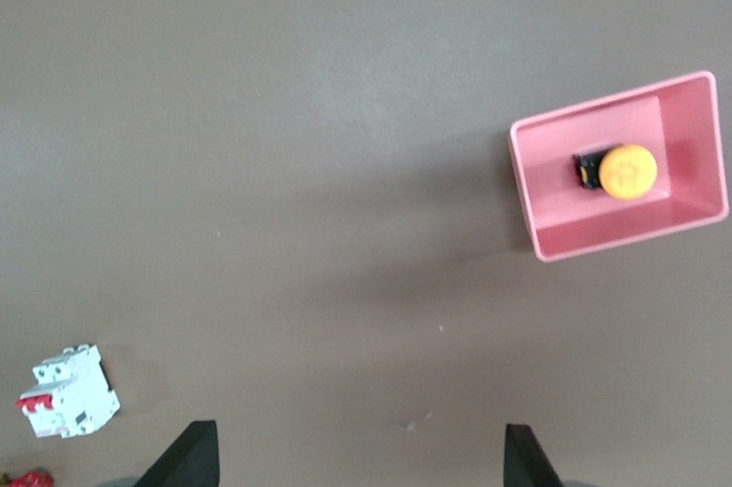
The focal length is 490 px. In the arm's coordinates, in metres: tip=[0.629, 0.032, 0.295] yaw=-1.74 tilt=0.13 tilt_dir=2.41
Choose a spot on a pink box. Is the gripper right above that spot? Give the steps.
Pink box: pixel (668, 117)
Spot straight below the gripper: (405, 251)
Error right in the picture ≈ 0.219 m
Error up in the picture ≈ 0.115 m
Picture right, in the arm's axes = (cos(yaw), sin(yaw)) = (cos(-1.74), sin(-1.74)) = (-0.168, -0.986)
Picture up, in the arm's axes = (-sin(yaw), cos(yaw)) = (0.986, -0.168)
Move = error right · picture right + error up · picture up = 0.219 · (-0.168, -0.986) + 0.115 · (0.986, -0.168) = (0.077, -0.235) m
Target = tip + move = (0.629, 0.032) + (0.077, -0.235) = (0.706, -0.203) m
Length of the move = √(0.077² + (-0.235)²) = 0.247 m
Lined up (within 0.02 m)? 0.247 ≥ 0.02, so no
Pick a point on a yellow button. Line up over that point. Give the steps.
Yellow button: pixel (629, 169)
Spot straight below the gripper: (405, 251)
Error right in the picture ≈ 0.164 m
Error up in the picture ≈ 0.077 m
Picture right, in the arm's axes = (cos(yaw), sin(yaw)) = (cos(-1.74), sin(-1.74)) = (-0.168, -0.986)
Picture up, in the arm's axes = (-sin(yaw), cos(yaw)) = (0.986, -0.168)
Move = error right · picture right + error up · picture up = 0.164 · (-0.168, -0.986) + 0.077 · (0.986, -0.168) = (0.048, -0.175) m
Target = tip + move = (0.629, 0.032) + (0.048, -0.175) = (0.677, -0.143) m
Length of the move = √(0.048² + (-0.175)²) = 0.181 m
Lined up before moving (within 0.02 m)? 0.181 ≥ 0.02, so no
